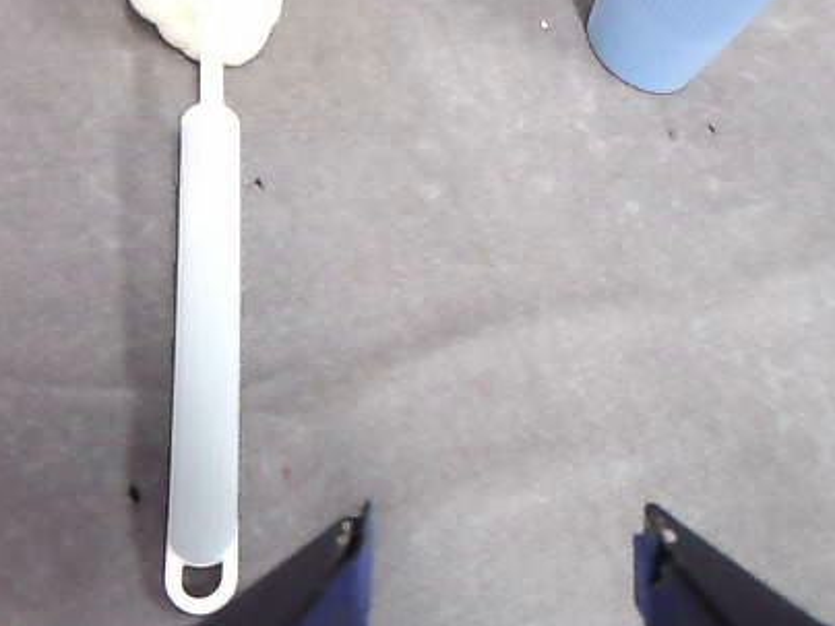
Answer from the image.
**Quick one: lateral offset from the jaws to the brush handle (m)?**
0.090 meters to the left or so.

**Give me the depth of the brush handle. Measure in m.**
The brush handle sits about 0.284 meters away.

